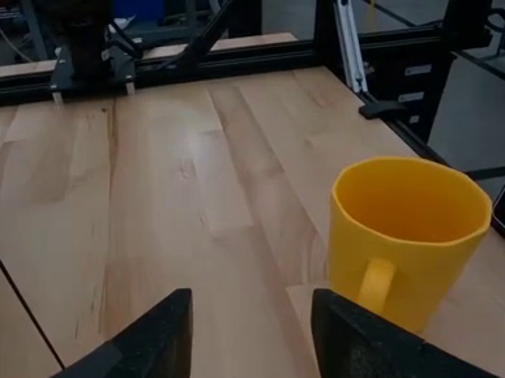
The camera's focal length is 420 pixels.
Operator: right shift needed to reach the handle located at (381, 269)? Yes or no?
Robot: Yes.
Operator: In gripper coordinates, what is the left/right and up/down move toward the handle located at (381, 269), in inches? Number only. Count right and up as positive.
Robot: [2.9, -1.4]
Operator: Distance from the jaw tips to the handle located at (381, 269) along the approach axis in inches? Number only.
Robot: 4.2
